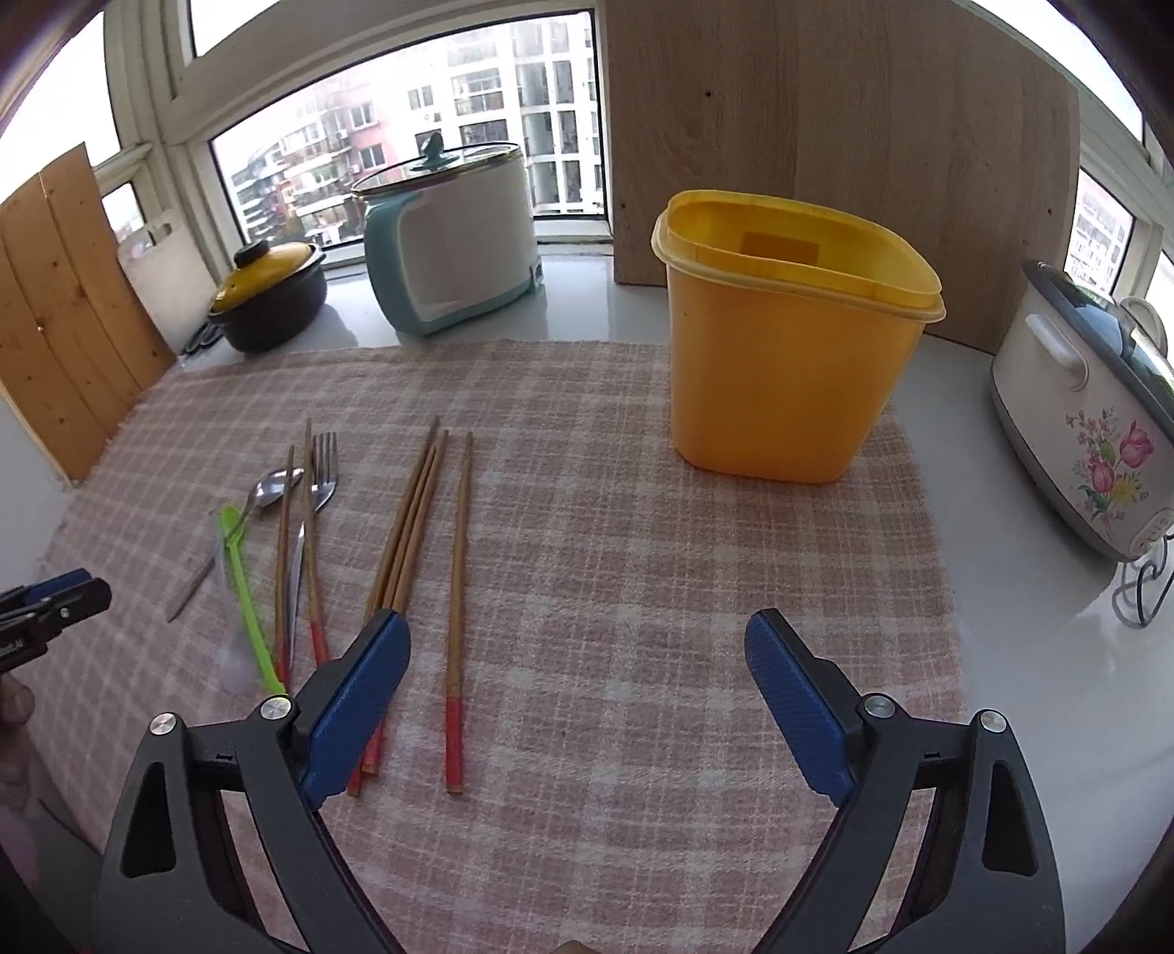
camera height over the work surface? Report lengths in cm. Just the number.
21
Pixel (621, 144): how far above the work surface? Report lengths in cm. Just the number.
14
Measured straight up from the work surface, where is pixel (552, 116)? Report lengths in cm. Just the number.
16
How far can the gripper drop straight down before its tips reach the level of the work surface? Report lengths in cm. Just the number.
9
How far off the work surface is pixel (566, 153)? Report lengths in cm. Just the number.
10
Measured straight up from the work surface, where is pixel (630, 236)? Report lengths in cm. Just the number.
5
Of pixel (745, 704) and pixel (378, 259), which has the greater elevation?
pixel (378, 259)
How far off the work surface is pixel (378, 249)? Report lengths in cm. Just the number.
11
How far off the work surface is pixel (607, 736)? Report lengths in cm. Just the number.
0
